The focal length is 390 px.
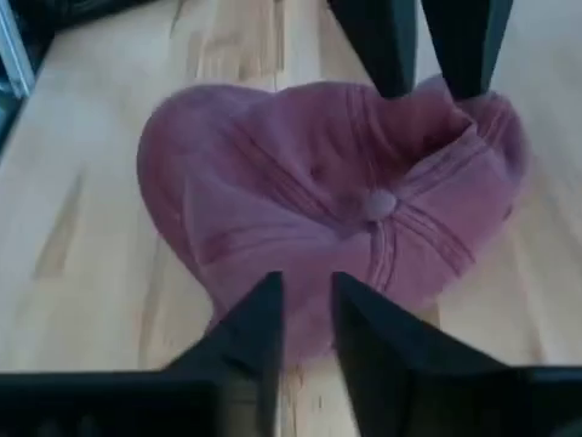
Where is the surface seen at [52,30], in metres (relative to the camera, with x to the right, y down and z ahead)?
(-0.318, -0.250, 0.507)

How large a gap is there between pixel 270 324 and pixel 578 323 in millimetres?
187

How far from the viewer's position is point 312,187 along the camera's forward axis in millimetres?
205

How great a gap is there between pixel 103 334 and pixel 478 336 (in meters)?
0.235

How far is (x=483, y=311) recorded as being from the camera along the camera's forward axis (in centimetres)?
20.5

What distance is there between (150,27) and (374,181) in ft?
1.244

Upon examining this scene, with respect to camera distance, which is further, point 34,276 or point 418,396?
point 34,276

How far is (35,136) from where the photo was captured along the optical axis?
411 mm

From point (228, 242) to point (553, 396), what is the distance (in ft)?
0.523

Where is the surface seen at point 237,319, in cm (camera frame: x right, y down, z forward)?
(-1.0, 1.9, 7.4)

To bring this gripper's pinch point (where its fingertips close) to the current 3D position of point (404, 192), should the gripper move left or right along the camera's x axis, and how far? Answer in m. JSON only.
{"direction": "right", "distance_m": 0.043}

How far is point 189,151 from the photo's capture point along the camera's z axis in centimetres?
21.2

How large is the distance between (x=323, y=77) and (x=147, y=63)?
0.685 feet

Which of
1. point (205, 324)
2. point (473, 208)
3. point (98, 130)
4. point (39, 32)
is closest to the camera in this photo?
point (473, 208)

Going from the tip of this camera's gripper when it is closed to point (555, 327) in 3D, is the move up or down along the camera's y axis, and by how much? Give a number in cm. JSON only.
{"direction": "down", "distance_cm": 3.4}

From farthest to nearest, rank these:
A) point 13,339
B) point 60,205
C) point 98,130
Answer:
1. point 98,130
2. point 60,205
3. point 13,339

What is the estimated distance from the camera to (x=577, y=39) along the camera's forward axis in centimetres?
26.9

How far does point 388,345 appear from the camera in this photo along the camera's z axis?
0.066 m

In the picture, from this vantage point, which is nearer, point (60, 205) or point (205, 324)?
point (205, 324)

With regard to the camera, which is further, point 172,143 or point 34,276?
point 34,276

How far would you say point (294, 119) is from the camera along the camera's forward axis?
215 millimetres

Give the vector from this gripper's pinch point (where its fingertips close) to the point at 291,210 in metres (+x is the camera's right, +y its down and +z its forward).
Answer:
(-0.006, -0.023, 0.089)

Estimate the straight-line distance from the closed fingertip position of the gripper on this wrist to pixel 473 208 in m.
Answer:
0.101

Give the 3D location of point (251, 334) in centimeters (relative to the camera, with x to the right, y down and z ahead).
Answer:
(-0.7, 2.0, 6.8)

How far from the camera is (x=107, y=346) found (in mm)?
260

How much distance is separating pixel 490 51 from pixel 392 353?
99 millimetres

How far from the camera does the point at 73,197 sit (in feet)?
1.132
